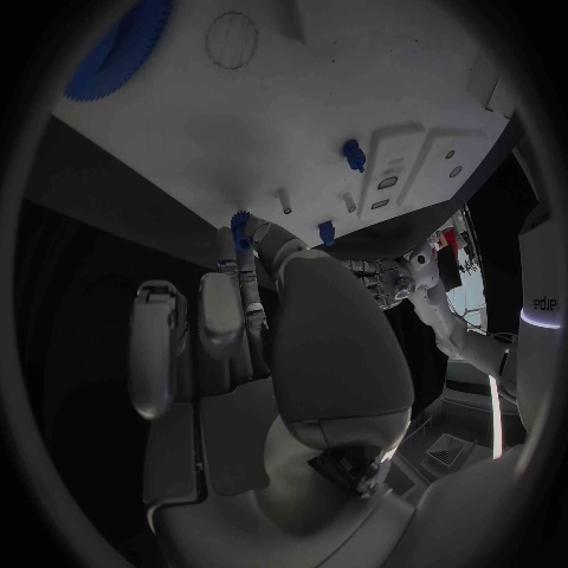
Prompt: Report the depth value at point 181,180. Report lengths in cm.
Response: 9.3 centimeters

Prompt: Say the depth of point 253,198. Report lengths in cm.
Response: 13.5 centimeters

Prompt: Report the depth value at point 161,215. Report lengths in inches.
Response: 4.6 inches

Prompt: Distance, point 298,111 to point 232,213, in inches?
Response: 3.7 inches

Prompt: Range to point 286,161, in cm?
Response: 10.8 centimeters

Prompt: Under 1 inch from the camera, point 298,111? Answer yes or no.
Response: no

